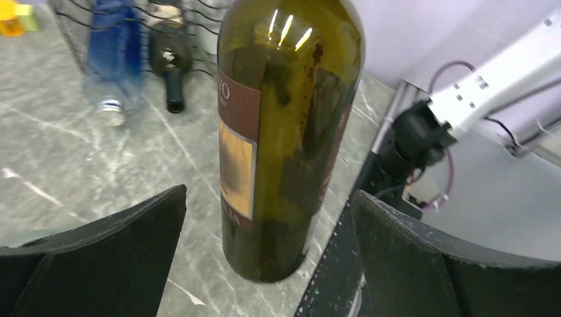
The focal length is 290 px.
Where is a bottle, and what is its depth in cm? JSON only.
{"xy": [291, 41], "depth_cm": 11.7}
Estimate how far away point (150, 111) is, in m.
0.486
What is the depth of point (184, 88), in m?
0.533
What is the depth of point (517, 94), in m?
0.368
